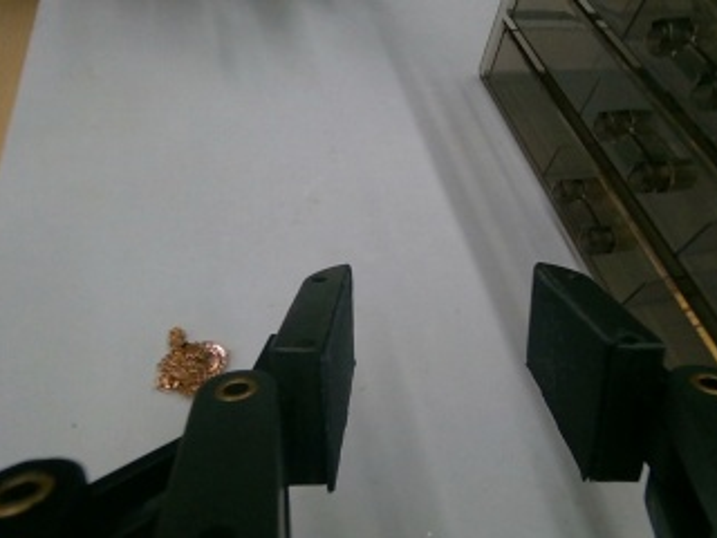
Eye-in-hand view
Operator: Report the depth value at the surface at 276,496.
A) 0.034 metres B) 0.105 metres C) 0.072 metres D) 0.050 metres
Robot: D
Operator: What's the spatial distance between the surface at 229,202 and the surface at 276,496?
A) 0.084 metres B) 0.163 metres
Robot: B
Operator: If you measured straight from the surface at 66,402 to the surface at 135,180 with a ruler, what would you get?
A) 0.179 metres B) 0.045 metres C) 0.090 metres
Robot: C
Operator: How far from the camera would you say the surface at 135,180 is?
A) 0.201 metres B) 0.096 metres
Robot: A
Operator: Length of the straight line joining the surface at 455,420 and the surface at 364,265?
A) 0.066 metres B) 0.251 metres C) 0.129 metres
Robot: A
Operator: For my depth test, please say which of the surface at 66,402 and the surface at 364,265 is the farther object.
A) the surface at 66,402 B) the surface at 364,265
Robot: B
